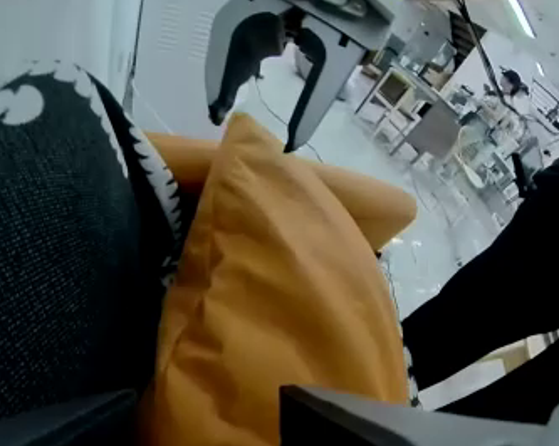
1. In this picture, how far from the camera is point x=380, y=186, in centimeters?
Approximately 54.2 centimeters.
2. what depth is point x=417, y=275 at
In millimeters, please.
It's roughly 1565 millimeters from the lens.
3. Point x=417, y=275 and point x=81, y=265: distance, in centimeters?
It's about 177.8 centimeters.
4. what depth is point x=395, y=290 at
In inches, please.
Approximately 53.4 inches.
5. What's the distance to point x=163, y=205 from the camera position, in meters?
Estimated at 0.299 meters.
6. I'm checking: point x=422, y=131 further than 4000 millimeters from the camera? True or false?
false
